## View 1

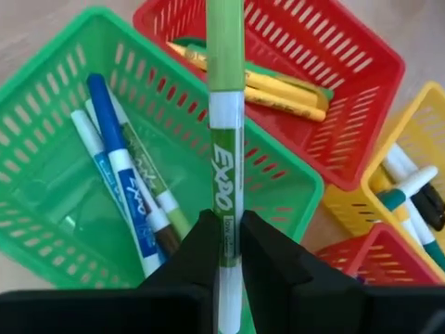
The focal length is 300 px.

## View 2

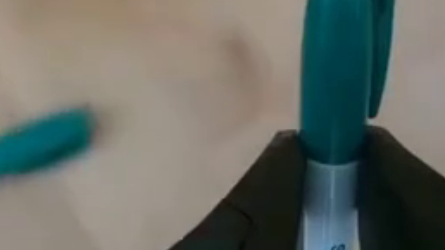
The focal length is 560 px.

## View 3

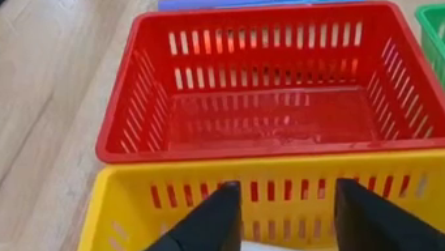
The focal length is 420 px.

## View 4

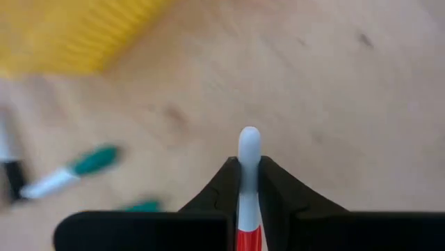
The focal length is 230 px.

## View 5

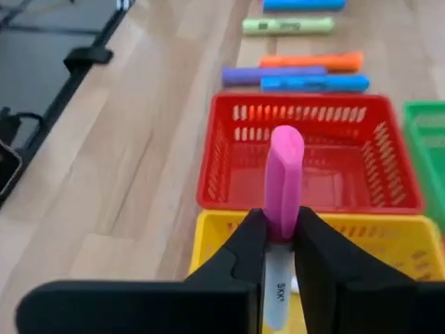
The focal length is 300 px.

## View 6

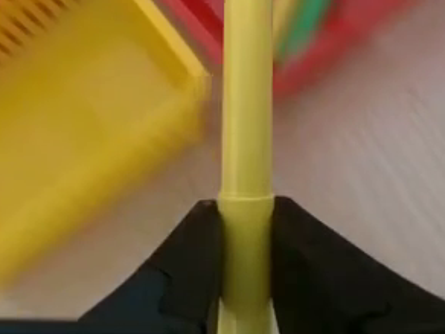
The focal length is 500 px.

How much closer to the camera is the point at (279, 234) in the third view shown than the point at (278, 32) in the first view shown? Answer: 37 mm
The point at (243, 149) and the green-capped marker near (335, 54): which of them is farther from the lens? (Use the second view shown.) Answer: the point at (243, 149)
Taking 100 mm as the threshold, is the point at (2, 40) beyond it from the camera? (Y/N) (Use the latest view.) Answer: Y
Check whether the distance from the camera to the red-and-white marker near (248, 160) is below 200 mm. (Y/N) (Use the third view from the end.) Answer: Y
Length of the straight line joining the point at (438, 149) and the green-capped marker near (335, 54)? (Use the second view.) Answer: approx. 100 mm
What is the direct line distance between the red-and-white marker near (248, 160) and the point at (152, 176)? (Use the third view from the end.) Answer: approx. 97 mm
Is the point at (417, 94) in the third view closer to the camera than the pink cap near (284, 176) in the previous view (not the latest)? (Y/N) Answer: N
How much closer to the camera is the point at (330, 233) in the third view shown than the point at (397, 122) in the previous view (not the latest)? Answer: 36 mm
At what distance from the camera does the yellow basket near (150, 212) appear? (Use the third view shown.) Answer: approx. 185 mm
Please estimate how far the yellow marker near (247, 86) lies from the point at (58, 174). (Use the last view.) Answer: approx. 145 mm
